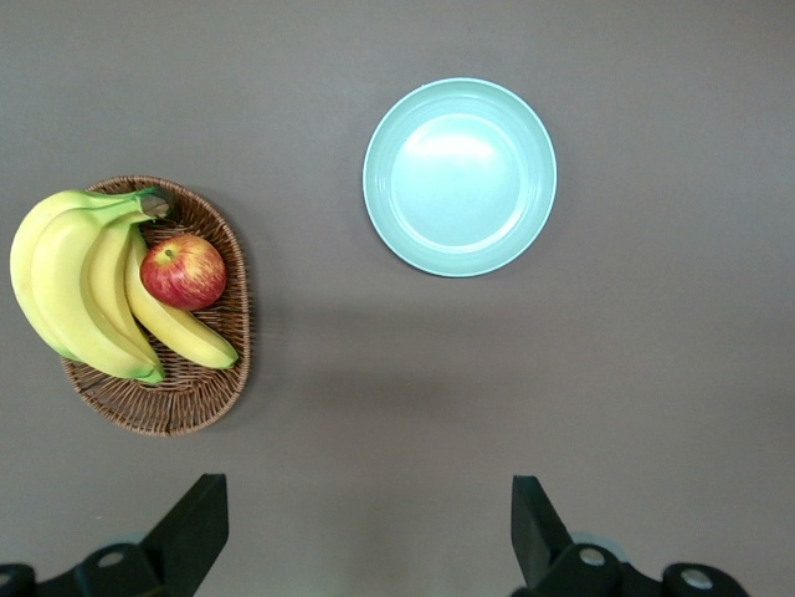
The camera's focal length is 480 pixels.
[request] Horizontally in the image, is the plate located at 460,177 on the left or the right of the brown wicker basket located at 194,394?
[reply] Right.
[request] In the image, is the brown wicker basket located at 194,394 down or up with respect to the plate located at 460,177?
[reply] Down.
[request] Which lateral side of the red-yellow apple located at 183,270, as seen in the photo, are the fingertips on?
[reply] Right.
[request] Is 17 centimeters of forward travel too little to carry the fingertips to the point where they line up with the brown wicker basket located at 194,394? True or false?
[reply] True.
